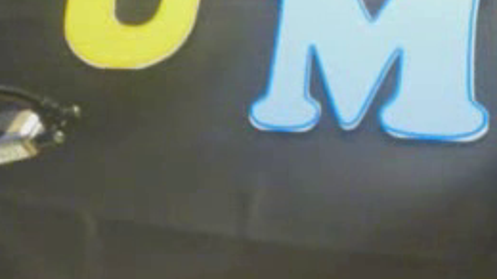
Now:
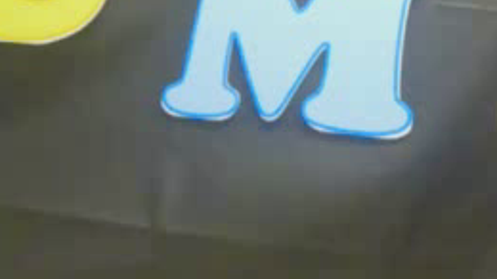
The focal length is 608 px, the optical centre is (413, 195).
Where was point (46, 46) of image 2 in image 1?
[144, 70]
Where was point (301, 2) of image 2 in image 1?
[373, 11]
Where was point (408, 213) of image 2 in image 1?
[495, 218]
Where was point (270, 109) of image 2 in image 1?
[349, 118]
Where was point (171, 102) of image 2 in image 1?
[257, 116]
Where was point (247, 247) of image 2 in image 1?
[335, 255]
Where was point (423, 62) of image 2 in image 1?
out of view
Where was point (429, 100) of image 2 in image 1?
out of view
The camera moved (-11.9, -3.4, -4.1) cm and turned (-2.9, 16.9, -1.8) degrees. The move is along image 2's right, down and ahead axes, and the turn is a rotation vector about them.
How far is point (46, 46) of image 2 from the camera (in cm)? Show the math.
Same point in image 1: (144, 70)
Lens distortion: too large to triangulate
Depth by eye ≈ 73.7 cm
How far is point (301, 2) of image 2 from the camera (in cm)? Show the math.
Same point in image 1: (373, 11)
Lens distortion: too large to triangulate
Depth by eye ≈ 78.5 cm
